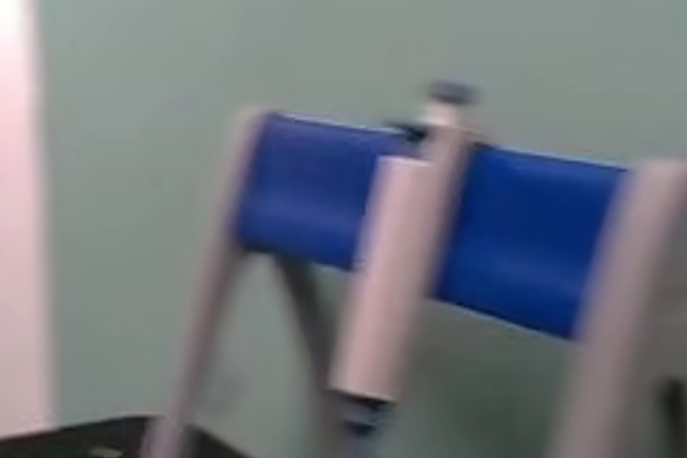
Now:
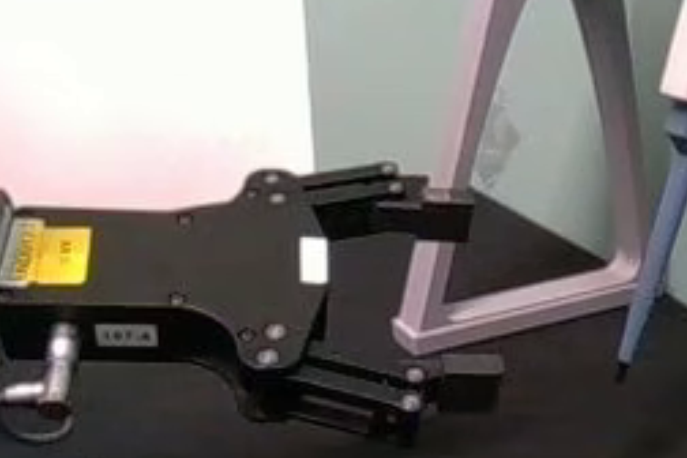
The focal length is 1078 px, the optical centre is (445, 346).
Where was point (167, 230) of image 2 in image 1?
out of view
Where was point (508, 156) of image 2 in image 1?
[234, 402]
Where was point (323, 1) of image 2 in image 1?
[61, 249]
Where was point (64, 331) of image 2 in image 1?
out of view
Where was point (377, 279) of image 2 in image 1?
out of view
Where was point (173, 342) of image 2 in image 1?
out of view
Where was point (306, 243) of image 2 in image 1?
out of view
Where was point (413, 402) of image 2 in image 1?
out of view
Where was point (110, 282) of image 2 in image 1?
out of view
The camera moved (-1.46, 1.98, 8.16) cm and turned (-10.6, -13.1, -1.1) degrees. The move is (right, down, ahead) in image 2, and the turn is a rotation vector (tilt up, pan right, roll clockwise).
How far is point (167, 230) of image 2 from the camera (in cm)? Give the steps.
Same point in image 1: out of view, so can't triangulate
Depth ~ 32.8 cm
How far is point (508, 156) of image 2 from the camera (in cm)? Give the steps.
Same point in image 1: (234, 402)
Lens distortion: small
Corrected for the turn = (234, 402) rotated by (10.6, 13.1, 1.1) degrees = (484, 200)
Parallax in y = 200 - 156 = 44 px
Pixels from centre = 200 - 346 = -146 px
Depth = (focal length * move down - pixels from centre * move ahead) / parallax = (1078 * 1.98 - (-146) * 8.16) / 44 = (2134.44 - (-1191.36)) / 44 = 3325.8 / 44 = 75.6 cm
